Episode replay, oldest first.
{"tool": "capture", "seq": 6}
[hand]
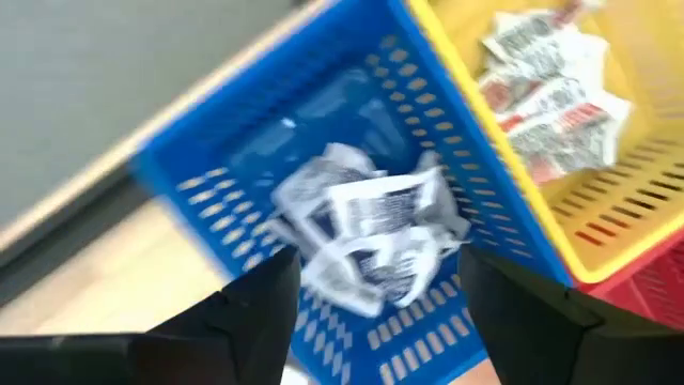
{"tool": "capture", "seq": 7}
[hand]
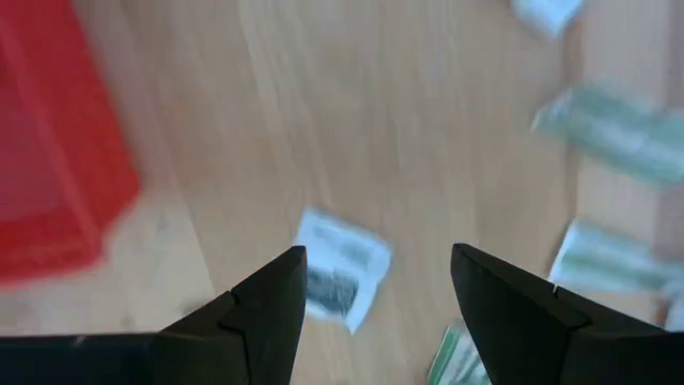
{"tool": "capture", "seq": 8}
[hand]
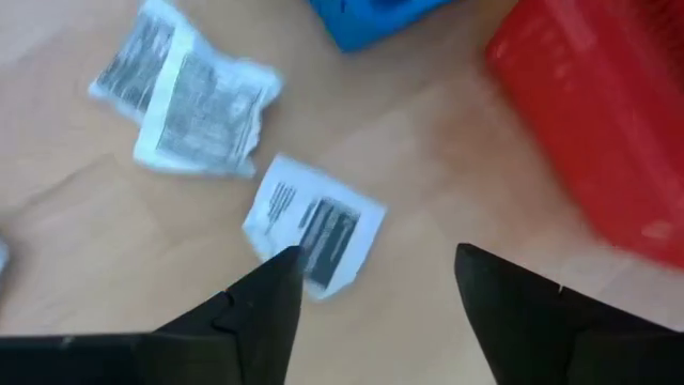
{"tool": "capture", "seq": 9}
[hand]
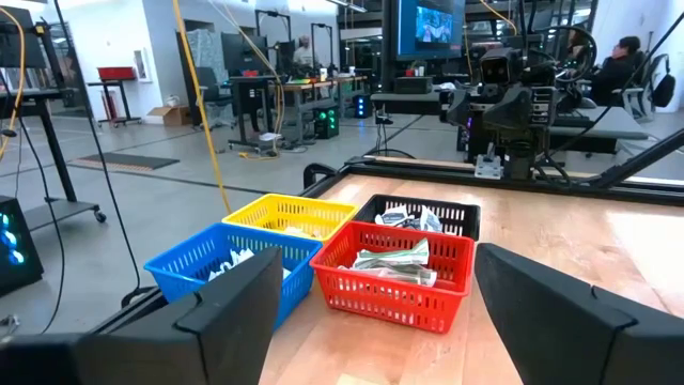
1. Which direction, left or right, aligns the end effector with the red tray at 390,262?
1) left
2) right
2) right
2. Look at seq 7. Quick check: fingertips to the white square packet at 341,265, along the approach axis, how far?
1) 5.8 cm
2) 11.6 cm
1) 5.8 cm
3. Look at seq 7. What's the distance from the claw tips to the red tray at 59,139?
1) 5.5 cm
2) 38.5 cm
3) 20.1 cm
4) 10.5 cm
4) 10.5 cm
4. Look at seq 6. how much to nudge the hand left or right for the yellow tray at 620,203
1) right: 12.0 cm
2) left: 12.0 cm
1) right: 12.0 cm
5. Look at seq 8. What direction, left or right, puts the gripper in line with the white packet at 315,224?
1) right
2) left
2) left
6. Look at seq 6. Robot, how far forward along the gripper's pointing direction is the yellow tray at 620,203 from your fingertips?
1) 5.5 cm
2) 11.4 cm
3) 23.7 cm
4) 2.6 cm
1) 5.5 cm
